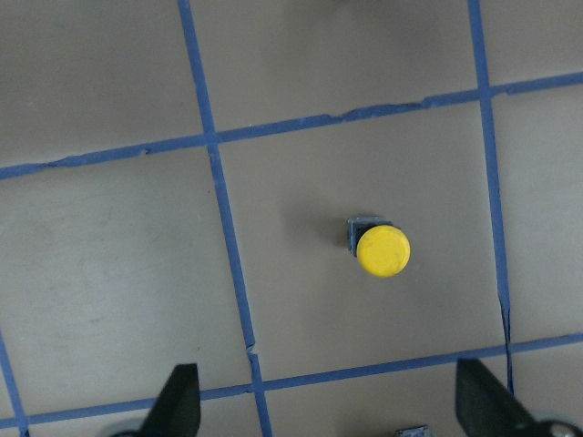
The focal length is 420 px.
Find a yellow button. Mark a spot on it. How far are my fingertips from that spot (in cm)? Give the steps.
Where the fingertips would meet: pixel (324, 370), depth ≈ 16.0 cm
Yellow button: pixel (383, 249), depth ≈ 30.6 cm
Ahead = object depth - fingertip depth = 30.6 - 16.0 = 14.6 cm
Right of the fingertips ≈ 5.4 cm
Down from the fingertips ≈ -3.5 cm
Straight-line distance = √(ahead² + right² + down²) = √(14.6² + 5.4² + (-3.5)²) = 16.0 cm
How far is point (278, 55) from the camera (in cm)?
35.8
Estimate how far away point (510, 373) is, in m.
0.404
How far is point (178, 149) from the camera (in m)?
0.373
